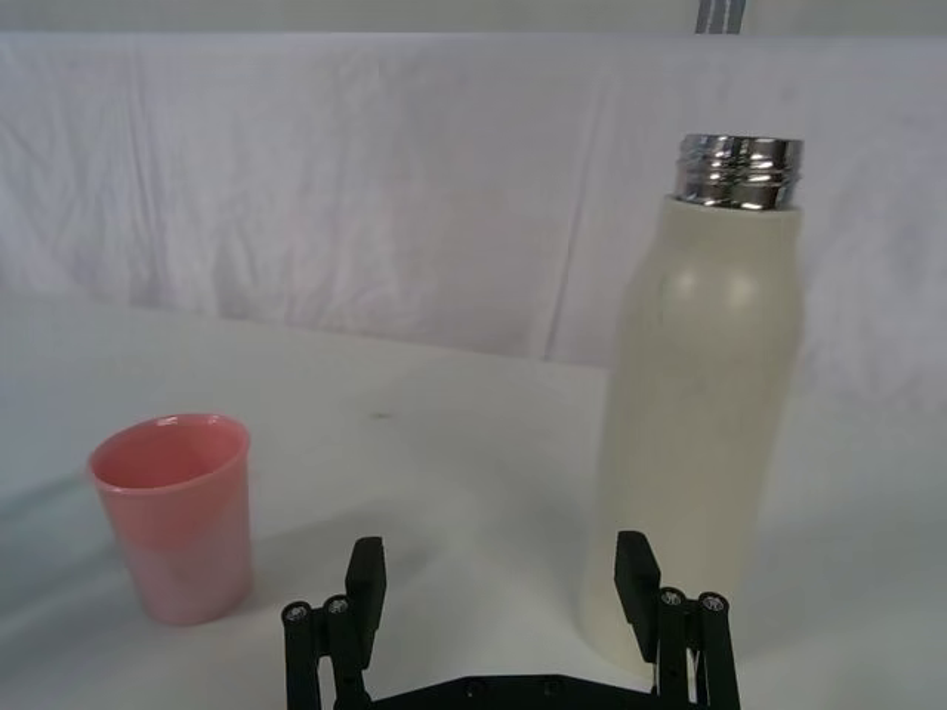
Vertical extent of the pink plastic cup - 8.3 centimetres.
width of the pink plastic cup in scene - 5.9 centimetres.
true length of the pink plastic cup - 9.8 centimetres.
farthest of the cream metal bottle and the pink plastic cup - The pink plastic cup.
